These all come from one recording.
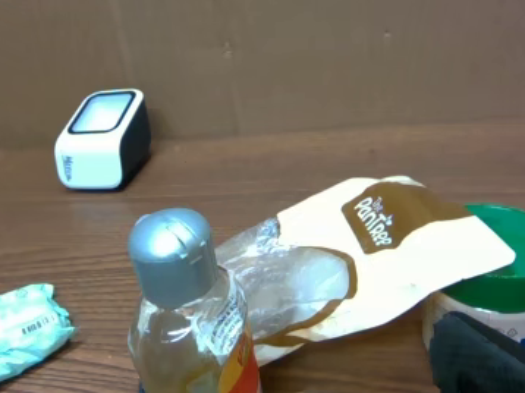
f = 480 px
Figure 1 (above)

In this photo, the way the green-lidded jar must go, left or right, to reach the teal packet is left.
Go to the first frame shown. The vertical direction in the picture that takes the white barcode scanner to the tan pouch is down.
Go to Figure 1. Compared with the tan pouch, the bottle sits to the left in the photo.
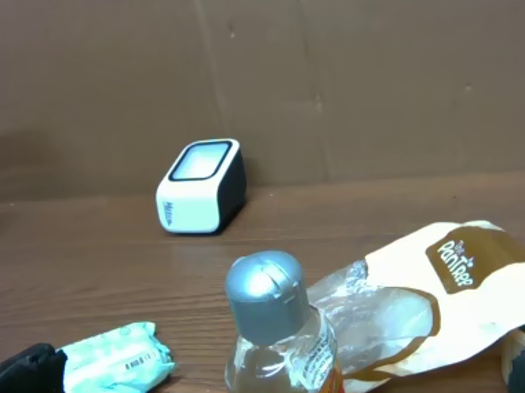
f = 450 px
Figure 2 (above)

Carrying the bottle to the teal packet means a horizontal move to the left in the frame.
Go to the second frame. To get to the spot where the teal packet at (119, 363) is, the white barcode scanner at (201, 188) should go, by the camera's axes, 22 millimetres to the left, 144 millimetres down and 202 millimetres back.
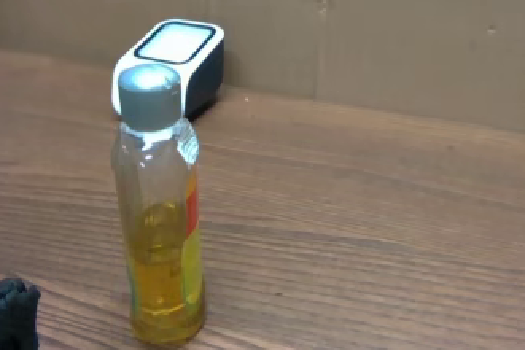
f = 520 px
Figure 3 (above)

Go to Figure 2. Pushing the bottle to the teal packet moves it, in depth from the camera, farther
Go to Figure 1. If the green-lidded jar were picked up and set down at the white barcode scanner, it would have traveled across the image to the left.
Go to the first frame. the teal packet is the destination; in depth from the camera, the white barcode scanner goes closer
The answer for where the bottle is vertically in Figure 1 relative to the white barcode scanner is down.
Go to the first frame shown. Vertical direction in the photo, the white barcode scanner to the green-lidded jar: down.
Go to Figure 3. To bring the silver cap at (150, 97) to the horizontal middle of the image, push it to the right.
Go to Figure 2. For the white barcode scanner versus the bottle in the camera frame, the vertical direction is up.
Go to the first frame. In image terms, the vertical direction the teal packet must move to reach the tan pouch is up.
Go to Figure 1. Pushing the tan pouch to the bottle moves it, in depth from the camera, closer
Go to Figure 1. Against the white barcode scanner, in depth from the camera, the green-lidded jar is closer.
